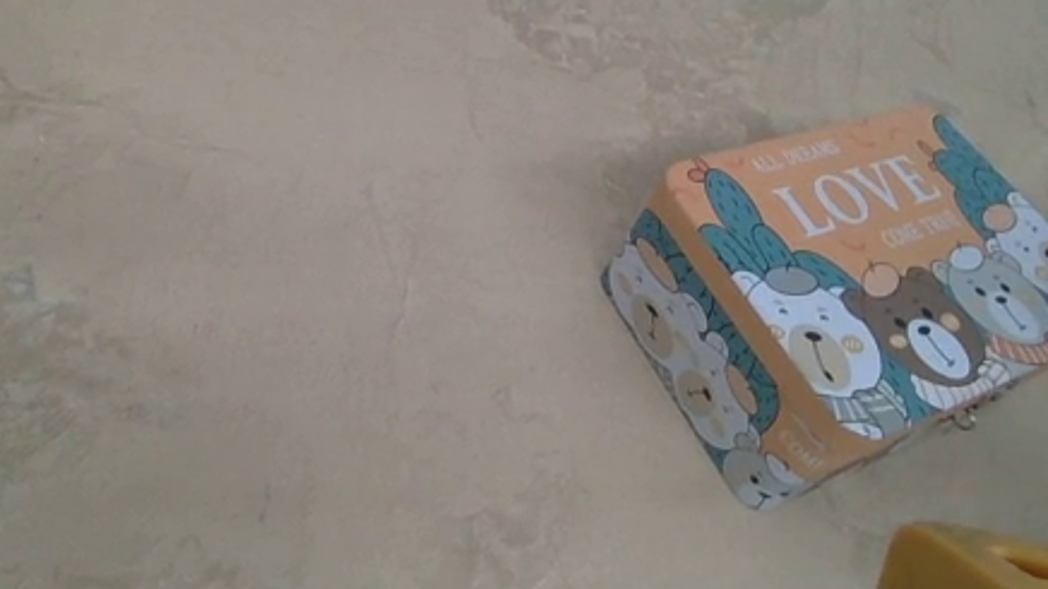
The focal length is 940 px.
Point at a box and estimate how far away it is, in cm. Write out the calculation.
Location: (861, 296)
Opposite edges: (767, 142), (940, 420)
Size in pixels = √((940 - 767)² + (420 - 142)²) = 327 px
Physical size ≈ 13.0 cm
Depth = focal length · physical size / size in pixels = 940 · 13.0 / 327 = 37.4 cm
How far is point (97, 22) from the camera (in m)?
0.462
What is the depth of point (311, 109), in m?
0.457
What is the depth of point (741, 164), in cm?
38.8
